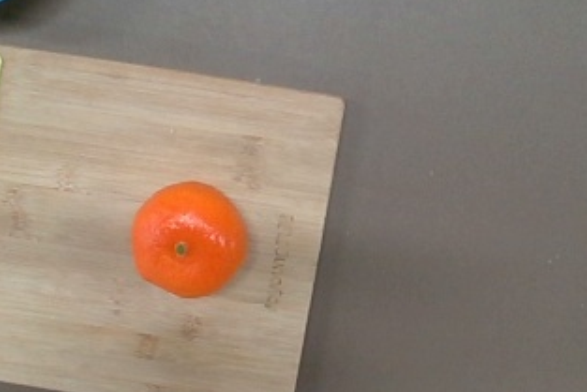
* **orange pixel:** (190, 239)
